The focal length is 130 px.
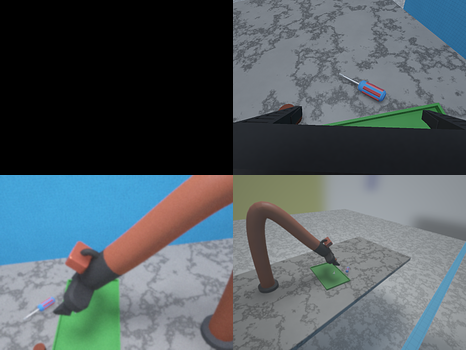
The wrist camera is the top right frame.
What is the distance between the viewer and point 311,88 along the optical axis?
23.9 centimetres

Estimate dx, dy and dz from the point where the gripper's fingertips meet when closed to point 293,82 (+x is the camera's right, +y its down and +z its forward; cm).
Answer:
(-11.8, -3.1, 13.7)

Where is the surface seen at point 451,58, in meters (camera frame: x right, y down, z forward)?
(0.198, -0.057, 0.254)

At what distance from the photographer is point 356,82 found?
225mm

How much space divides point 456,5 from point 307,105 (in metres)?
0.625

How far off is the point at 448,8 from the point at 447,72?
0.445m

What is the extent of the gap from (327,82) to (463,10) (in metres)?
0.561

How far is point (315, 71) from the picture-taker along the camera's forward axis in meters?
0.262

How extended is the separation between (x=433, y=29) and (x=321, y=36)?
55.5 centimetres

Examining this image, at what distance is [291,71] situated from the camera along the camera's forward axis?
0.268 m

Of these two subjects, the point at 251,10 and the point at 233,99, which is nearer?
the point at 233,99

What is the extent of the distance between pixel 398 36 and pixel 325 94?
0.216 meters

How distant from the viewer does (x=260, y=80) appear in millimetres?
260

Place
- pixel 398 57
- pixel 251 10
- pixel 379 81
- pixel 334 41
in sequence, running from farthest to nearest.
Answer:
pixel 251 10
pixel 334 41
pixel 398 57
pixel 379 81

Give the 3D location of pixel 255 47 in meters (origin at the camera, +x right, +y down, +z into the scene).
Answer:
(-0.232, -0.099, 0.322)

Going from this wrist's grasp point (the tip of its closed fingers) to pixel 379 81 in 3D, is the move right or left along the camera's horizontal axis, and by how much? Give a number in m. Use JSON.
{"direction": "right", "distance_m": 0.044}

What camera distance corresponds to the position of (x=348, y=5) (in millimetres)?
400

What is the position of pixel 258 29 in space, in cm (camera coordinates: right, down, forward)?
(-25.4, -16.3, 36.7)

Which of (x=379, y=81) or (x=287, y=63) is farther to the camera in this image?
(x=287, y=63)

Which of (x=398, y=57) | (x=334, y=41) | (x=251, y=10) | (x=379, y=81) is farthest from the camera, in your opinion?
(x=251, y=10)

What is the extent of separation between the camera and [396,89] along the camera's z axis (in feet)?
0.737

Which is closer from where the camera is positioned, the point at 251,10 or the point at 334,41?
the point at 334,41

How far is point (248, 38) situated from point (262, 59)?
0.109 m

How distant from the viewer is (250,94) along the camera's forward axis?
243 millimetres

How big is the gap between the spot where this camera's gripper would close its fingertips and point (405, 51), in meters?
0.215

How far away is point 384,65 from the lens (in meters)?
0.258
